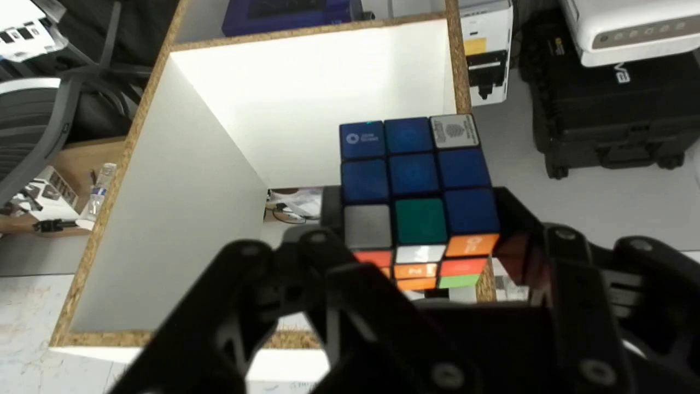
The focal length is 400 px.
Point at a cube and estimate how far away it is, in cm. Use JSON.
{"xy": [419, 216], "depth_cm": 14.4}
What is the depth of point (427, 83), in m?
0.440
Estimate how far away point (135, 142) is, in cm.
39.1
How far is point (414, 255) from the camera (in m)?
0.144
